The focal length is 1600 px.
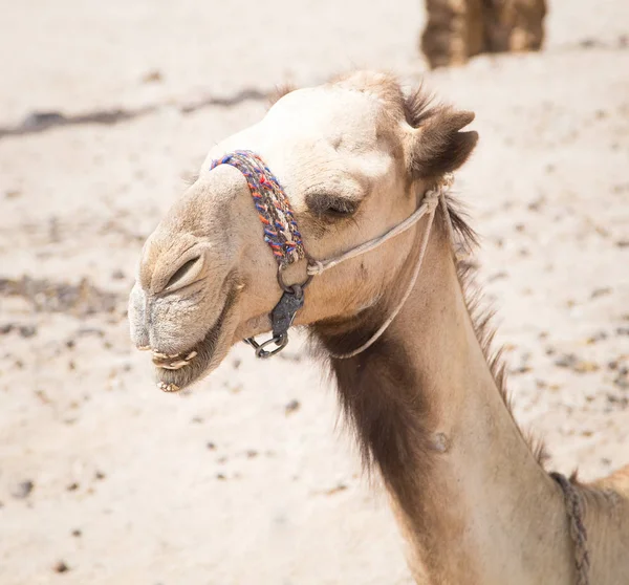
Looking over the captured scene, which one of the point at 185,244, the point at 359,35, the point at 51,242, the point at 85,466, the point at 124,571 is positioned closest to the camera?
the point at 185,244

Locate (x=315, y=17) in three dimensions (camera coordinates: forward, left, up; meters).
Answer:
(38.12, -0.01, 6.54)

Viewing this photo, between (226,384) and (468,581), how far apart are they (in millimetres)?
5894

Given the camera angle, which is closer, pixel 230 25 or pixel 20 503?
pixel 20 503

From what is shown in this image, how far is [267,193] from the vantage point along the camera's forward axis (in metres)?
4.20

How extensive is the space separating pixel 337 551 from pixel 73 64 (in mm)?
26114

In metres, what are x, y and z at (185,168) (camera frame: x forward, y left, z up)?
(19.17, 1.55, 1.49)

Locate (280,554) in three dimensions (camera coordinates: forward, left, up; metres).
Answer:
(7.70, 0.16, -1.26)

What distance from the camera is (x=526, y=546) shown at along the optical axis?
4965 millimetres

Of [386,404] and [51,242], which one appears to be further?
[51,242]

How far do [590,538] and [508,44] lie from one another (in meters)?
21.2

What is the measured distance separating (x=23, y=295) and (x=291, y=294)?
30.0ft

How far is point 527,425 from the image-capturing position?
29.1 ft

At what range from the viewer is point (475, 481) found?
486 cm

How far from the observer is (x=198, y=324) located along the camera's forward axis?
12.8 feet

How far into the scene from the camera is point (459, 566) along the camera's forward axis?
15.7 feet

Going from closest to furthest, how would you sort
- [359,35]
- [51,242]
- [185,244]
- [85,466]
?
[185,244], [85,466], [51,242], [359,35]

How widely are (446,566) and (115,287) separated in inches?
349

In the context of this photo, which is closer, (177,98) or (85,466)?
(85,466)

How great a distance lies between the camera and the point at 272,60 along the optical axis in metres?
30.2

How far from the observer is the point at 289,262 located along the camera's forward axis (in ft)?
14.0

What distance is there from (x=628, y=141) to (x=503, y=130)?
2087 mm

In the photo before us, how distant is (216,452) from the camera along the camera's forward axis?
9.33 metres
